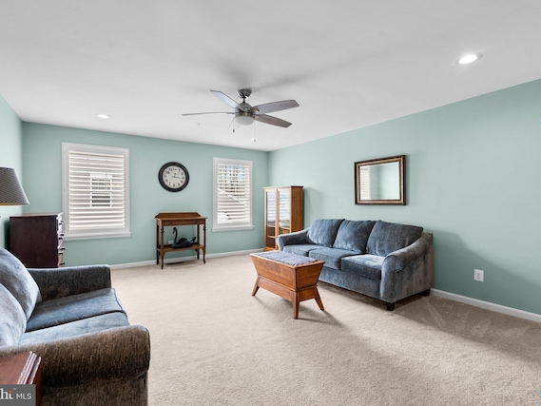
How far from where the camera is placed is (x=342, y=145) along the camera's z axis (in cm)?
502

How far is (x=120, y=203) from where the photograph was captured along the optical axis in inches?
202

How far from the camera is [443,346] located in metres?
2.33

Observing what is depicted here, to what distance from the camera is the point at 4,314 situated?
146cm

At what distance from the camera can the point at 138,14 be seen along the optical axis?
73.4 inches

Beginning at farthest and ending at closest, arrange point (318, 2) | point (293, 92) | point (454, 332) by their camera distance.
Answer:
point (293, 92), point (454, 332), point (318, 2)

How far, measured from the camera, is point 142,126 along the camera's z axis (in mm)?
4642

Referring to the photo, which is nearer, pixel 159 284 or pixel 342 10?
pixel 342 10

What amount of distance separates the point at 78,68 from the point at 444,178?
4.09m

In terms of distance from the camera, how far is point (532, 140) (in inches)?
112

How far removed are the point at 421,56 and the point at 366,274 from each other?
2234 millimetres

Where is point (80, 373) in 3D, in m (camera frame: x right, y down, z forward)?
(-0.74, 0.67, 1.15)

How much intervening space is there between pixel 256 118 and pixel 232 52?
86 cm

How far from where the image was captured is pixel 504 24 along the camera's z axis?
1943mm

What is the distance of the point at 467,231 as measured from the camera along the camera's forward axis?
336cm

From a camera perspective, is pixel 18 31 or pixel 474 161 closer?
pixel 18 31

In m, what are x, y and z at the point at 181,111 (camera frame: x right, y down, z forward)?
(-1.18, -1.20, 3.84)

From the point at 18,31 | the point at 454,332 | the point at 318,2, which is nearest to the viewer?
the point at 318,2

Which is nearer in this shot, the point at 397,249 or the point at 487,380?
the point at 487,380

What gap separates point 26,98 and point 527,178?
5.51 meters

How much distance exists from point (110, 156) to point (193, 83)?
2.94 metres

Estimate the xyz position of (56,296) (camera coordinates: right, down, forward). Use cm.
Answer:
(-164, 72, 225)

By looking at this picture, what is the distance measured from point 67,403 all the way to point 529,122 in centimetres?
411
